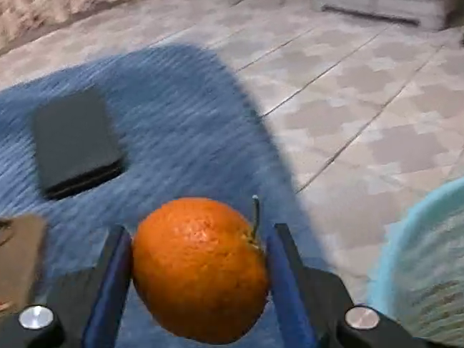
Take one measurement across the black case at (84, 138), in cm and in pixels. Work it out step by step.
True size ≈ 8.1 cm
Opposite edges: (33, 158), (114, 127)
Size in the image = √((114 − 33)² + (158 − 127)²) = 87 px
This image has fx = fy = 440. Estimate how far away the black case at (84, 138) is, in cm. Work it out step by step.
Distance = focal length × true size / size in the image = 440 × 8.1 / 87 = 41.0 cm
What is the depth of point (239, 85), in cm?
49.8
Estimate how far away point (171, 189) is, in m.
0.327
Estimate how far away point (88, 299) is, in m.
0.084
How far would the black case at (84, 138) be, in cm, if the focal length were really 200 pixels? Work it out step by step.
Distance = focal length × true size / size in the image = 200 × 8.1 / 87 = 18.6 cm
